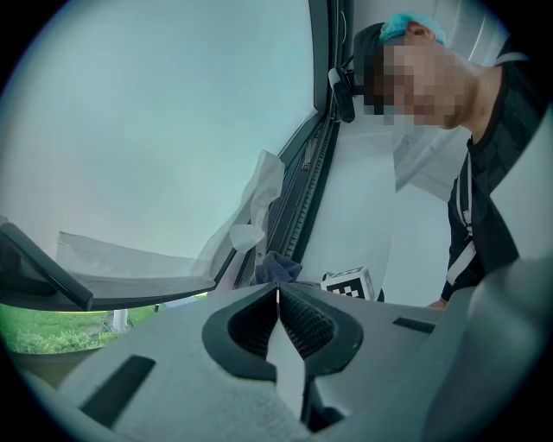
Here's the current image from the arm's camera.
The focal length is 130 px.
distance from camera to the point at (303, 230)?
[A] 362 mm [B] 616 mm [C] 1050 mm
A

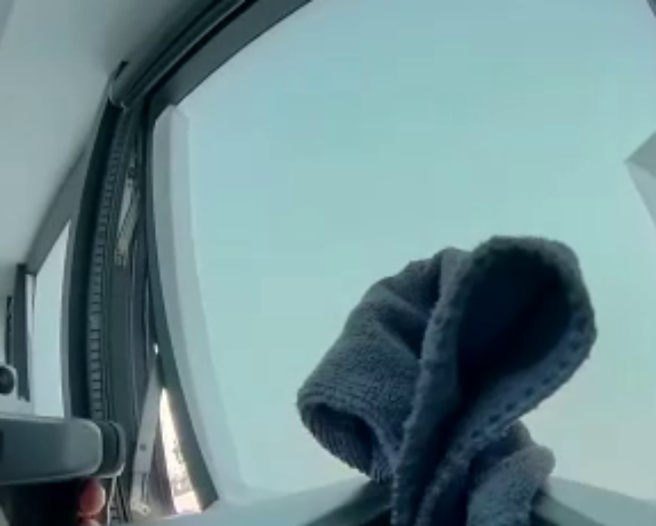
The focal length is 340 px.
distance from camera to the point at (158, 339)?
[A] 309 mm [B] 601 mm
B

